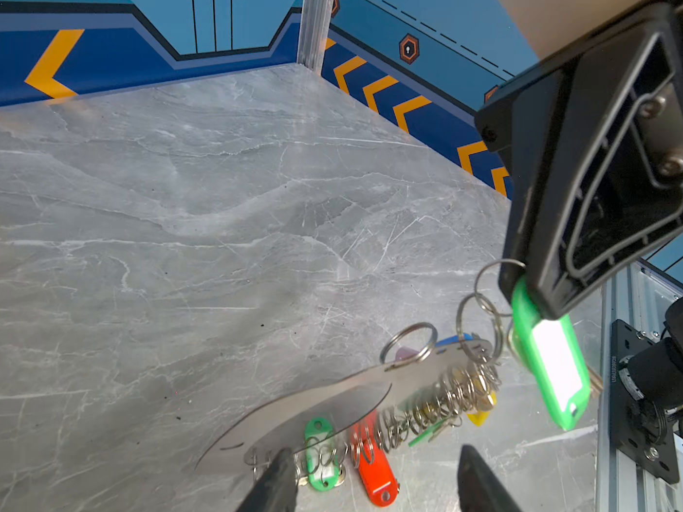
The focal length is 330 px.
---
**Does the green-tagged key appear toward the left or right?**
Right

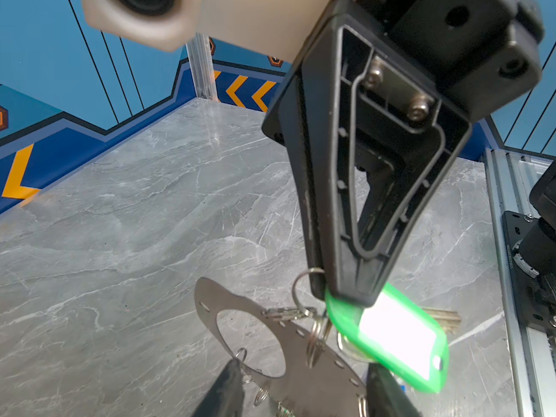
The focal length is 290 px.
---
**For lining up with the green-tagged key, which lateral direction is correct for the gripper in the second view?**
Right

